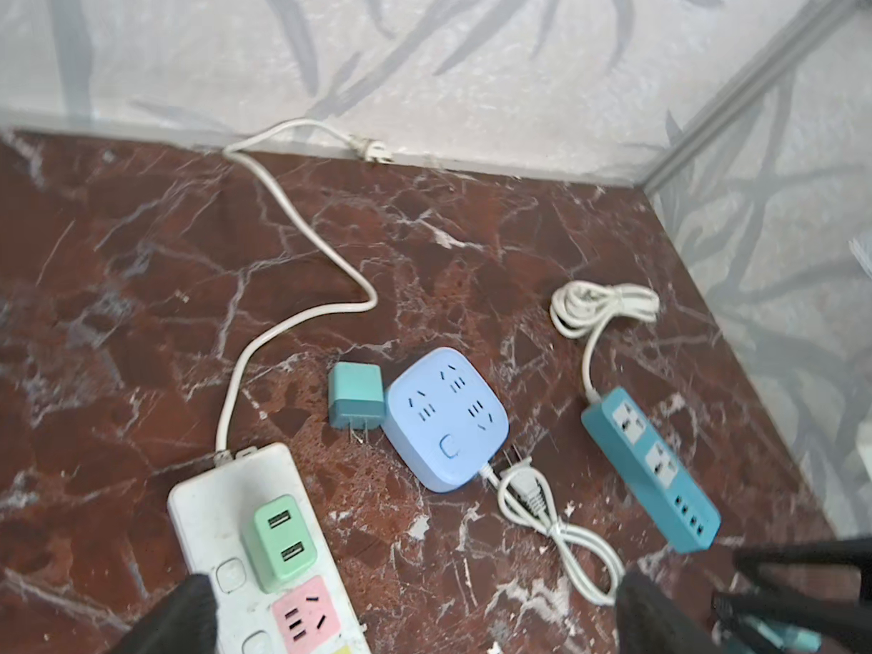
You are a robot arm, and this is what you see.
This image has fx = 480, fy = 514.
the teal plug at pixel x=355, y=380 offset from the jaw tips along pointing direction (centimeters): 27.1
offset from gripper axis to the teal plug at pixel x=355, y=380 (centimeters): 4.6 left and 12.4 down
